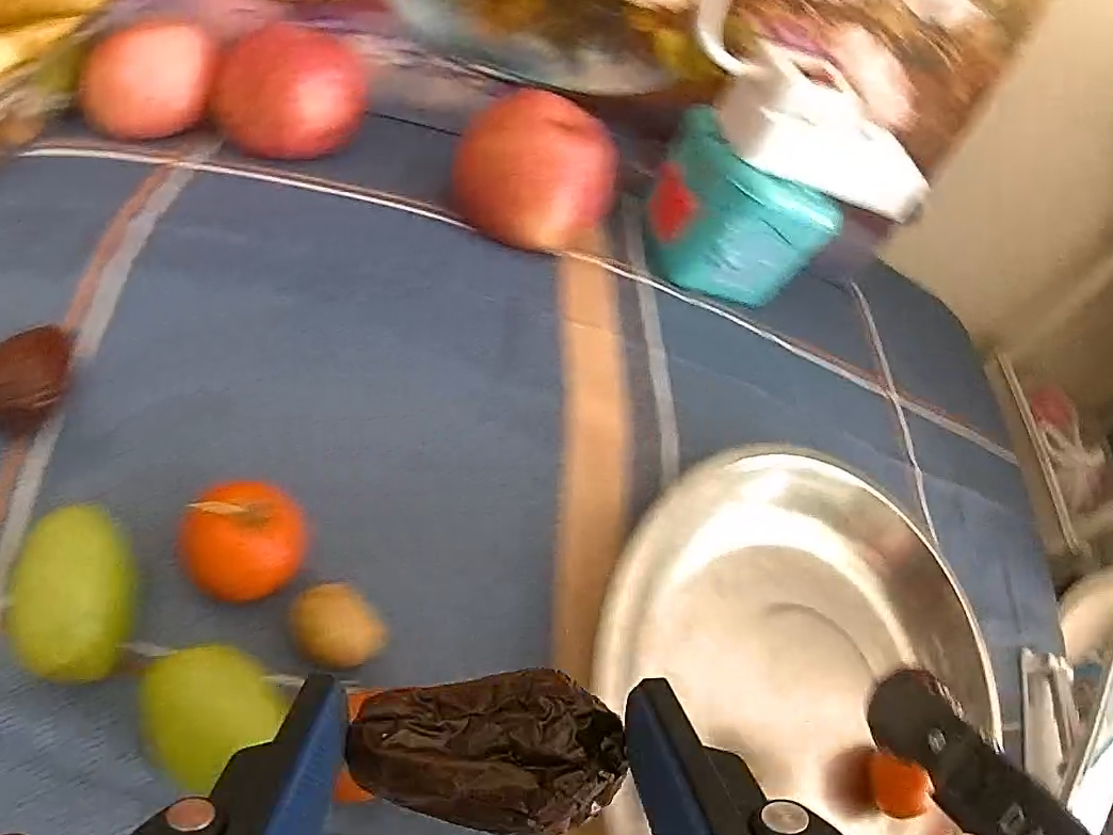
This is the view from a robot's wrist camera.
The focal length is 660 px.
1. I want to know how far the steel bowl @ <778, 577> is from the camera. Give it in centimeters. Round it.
26 cm
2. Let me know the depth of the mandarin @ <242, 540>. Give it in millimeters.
172 mm
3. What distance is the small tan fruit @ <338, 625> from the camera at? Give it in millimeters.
179 mm
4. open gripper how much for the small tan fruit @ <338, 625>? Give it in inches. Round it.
1 in
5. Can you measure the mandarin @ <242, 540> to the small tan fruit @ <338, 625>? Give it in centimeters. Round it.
4 cm
